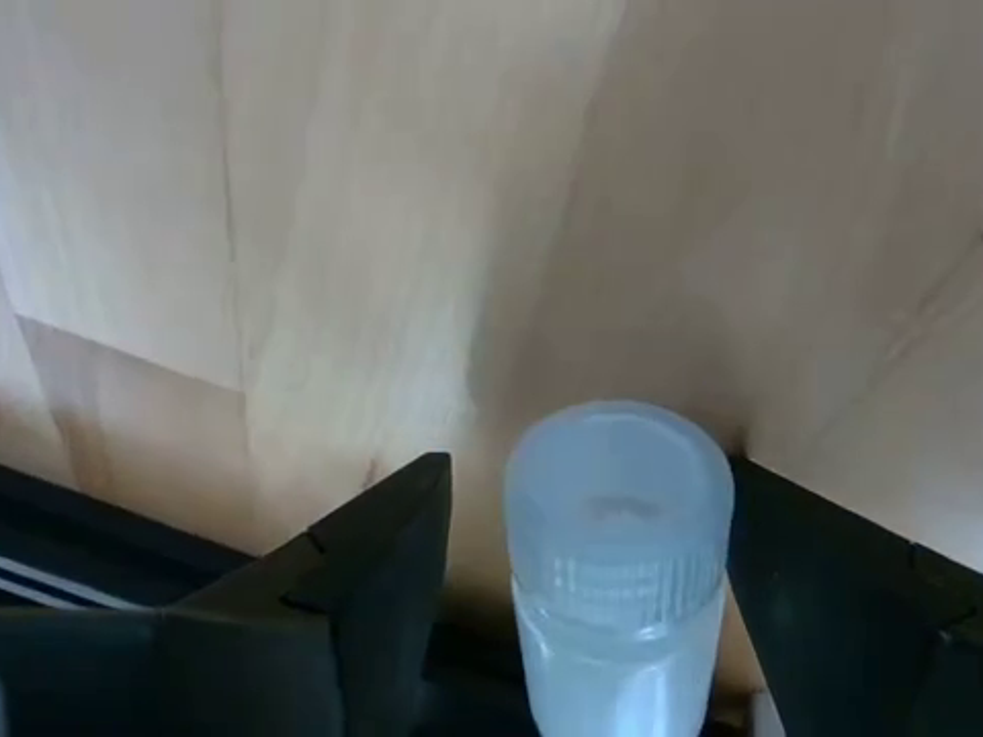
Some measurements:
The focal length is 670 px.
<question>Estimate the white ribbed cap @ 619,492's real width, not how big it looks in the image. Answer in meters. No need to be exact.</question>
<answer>About 0.03 meters.</answer>
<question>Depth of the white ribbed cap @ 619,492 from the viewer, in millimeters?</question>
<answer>About 95 millimeters.</answer>
